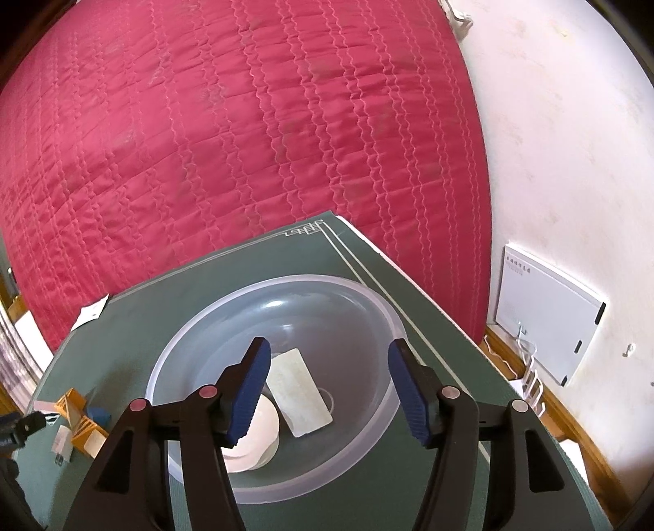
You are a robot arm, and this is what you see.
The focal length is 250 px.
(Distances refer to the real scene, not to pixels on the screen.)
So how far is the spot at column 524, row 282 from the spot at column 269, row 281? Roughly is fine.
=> 75 cm
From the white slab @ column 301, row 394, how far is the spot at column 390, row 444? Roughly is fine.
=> 7 cm
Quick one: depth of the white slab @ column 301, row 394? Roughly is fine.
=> 16 cm
